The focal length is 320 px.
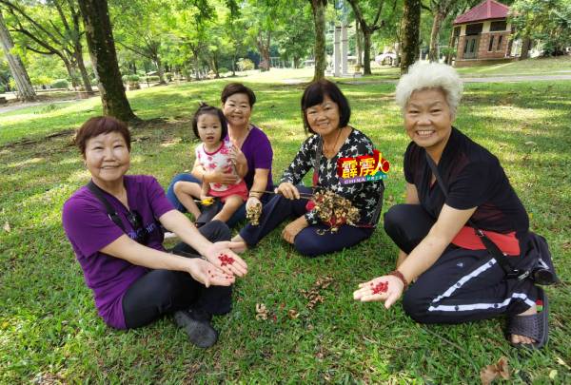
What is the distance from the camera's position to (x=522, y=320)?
2059mm

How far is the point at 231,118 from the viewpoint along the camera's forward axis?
11.3ft

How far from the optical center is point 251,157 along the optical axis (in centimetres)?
359

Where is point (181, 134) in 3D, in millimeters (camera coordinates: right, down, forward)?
(-2716, -1513, 8422)

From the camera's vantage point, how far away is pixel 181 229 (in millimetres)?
2314

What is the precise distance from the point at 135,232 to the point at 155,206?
0.74ft

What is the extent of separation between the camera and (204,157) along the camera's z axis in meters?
3.48

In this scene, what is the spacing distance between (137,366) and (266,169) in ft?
6.90

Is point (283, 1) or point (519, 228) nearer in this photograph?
point (519, 228)

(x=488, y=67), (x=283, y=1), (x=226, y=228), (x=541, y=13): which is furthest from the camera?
(x=488, y=67)

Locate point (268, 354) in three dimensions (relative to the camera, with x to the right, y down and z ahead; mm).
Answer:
(-110, 1072, 2141)

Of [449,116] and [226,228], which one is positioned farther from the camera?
[226,228]

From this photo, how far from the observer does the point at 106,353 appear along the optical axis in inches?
85.7

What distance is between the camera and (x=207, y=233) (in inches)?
104

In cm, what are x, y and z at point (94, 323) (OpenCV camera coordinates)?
(-144, 99, 243)

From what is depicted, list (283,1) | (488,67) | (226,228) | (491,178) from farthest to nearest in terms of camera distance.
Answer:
1. (488,67)
2. (283,1)
3. (226,228)
4. (491,178)

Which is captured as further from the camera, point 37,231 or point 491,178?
point 37,231

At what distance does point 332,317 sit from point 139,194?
5.49 feet

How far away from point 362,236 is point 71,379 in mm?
2473

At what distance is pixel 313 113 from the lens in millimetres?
2801

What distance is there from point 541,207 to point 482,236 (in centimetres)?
223

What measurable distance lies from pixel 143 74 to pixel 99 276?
190 ft

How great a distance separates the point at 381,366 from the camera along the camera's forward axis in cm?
200
